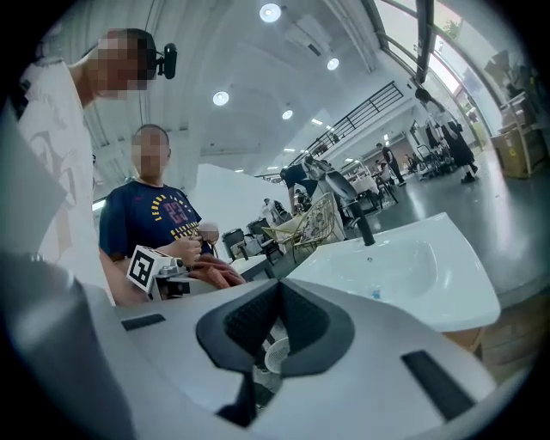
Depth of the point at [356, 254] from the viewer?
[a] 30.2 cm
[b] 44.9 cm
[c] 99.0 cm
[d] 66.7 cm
[b] 44.9 cm
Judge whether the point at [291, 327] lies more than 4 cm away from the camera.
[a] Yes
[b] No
[a] Yes
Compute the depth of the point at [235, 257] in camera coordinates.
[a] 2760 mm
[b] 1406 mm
[a] 2760 mm
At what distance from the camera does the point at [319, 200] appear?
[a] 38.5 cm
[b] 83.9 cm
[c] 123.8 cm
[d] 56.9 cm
[b] 83.9 cm
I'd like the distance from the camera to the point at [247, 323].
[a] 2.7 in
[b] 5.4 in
[a] 2.7 in
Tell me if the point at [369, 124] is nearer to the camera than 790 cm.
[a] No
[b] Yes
[b] Yes
